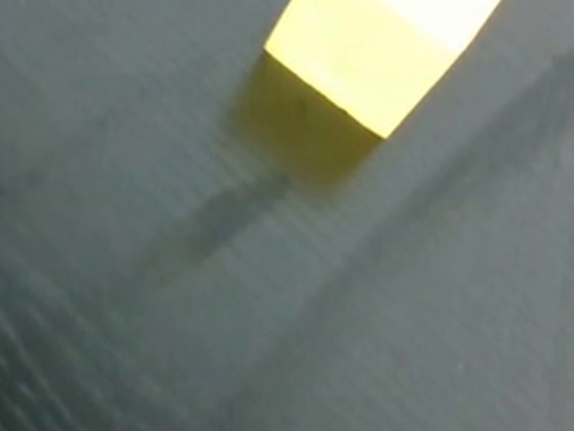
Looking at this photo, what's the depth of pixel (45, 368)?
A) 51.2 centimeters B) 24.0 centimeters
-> B
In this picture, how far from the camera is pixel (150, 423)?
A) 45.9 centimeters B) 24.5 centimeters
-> B
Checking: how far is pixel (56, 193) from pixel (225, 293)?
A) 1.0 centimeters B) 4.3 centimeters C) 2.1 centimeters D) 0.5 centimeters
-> B
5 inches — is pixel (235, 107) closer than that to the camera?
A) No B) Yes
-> A
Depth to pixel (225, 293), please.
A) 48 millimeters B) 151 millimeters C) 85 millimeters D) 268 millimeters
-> D
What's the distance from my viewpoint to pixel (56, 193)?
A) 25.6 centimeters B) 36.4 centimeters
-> A
